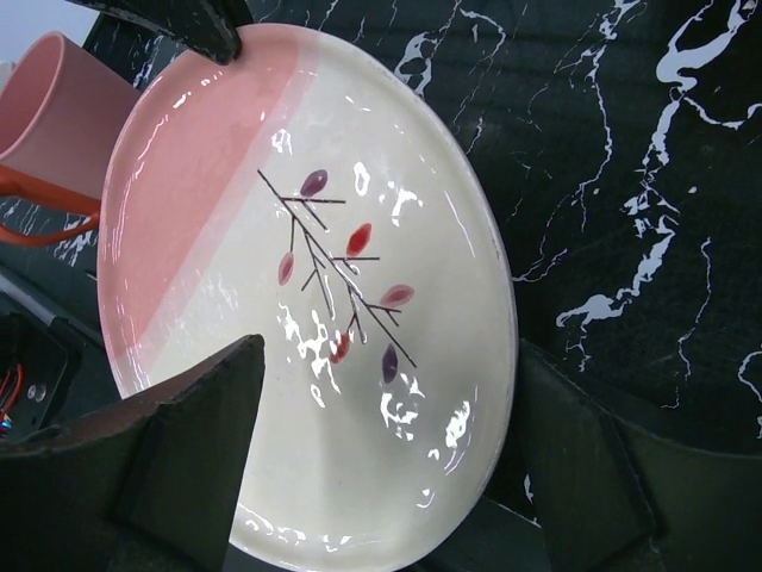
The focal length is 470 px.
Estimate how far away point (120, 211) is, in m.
0.203
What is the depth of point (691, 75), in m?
0.173
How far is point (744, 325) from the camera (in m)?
0.143
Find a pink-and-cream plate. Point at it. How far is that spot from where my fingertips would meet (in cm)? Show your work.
Where the fingertips would meet: pixel (380, 352), depth ~ 14.9 cm
Pink-and-cream plate: pixel (292, 201), depth ~ 16.6 cm
Ahead = object depth - fingertip depth = 16.6 - 14.9 = 1.7 cm
Right of the fingertips ~ -3.2 cm
Down from the fingertips ~ -5.1 cm
Distance = sqrt(ahead**2 + right**2 + down**2) = sqrt(1.7**2 + (-3.2)**2 + (-5.1)**2) = 6.3 cm
